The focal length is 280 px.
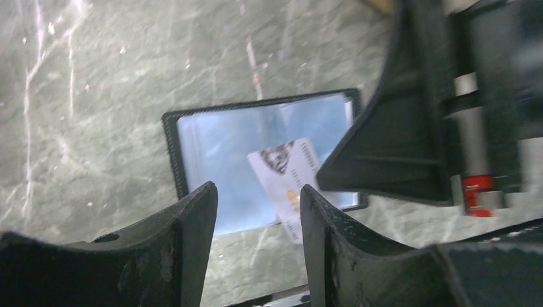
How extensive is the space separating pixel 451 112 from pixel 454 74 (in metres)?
0.015

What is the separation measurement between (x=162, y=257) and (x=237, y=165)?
5.71 inches

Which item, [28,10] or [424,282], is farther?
[28,10]

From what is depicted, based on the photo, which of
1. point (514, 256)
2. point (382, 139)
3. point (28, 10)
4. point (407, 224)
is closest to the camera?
point (514, 256)

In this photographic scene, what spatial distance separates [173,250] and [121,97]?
0.173 meters

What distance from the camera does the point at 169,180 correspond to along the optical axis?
0.734 feet

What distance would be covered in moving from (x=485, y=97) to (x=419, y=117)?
0.099 feet

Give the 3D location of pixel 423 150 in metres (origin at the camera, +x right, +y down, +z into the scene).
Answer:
(0.072, -0.001, 0.133)

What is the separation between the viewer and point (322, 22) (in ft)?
0.732

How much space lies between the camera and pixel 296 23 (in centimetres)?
22.0

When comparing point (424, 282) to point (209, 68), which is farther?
point (209, 68)

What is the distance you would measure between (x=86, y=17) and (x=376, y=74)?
0.743ft

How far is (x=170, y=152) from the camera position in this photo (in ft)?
0.706

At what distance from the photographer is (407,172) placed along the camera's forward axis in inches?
5.78

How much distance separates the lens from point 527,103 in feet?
0.325

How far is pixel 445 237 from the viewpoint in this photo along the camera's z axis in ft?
0.874

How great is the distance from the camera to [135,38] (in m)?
0.206

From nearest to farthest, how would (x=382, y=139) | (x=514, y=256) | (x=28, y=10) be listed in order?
(x=514, y=256) → (x=382, y=139) → (x=28, y=10)

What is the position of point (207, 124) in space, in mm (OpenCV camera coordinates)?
(-46, -21, 202)

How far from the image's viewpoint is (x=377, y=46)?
0.232 m

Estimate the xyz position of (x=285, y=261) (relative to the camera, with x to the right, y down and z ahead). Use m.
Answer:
(0.013, 0.096, 0.247)

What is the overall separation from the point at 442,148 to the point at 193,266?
112 millimetres

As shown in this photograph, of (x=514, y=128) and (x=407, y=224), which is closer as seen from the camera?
(x=514, y=128)
